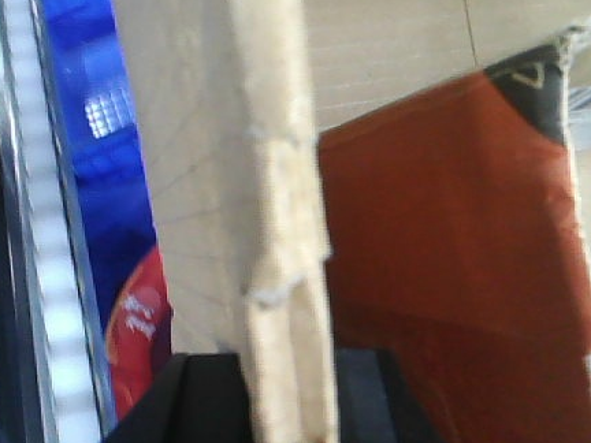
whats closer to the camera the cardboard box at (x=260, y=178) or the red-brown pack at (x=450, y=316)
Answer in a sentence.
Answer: Out of the cardboard box at (x=260, y=178) and the red-brown pack at (x=450, y=316), closest to the camera is the cardboard box.
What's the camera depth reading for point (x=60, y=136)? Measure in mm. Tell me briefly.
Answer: The camera sees point (x=60, y=136) at a depth of 509 mm.
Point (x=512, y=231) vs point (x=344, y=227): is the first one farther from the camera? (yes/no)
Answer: No
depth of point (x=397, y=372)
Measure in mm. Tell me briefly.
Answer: The camera sees point (x=397, y=372) at a depth of 96 mm.
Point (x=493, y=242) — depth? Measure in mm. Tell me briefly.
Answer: Point (x=493, y=242) sits 143 mm from the camera.
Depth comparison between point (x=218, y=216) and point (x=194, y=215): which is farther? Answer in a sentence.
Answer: Of point (x=218, y=216) and point (x=194, y=215), the more distant from the viewpoint is point (x=194, y=215).
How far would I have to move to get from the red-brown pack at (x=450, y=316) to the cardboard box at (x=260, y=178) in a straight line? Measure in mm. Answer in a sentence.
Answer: The red-brown pack at (x=450, y=316) and the cardboard box at (x=260, y=178) sit about 104 mm from each other.
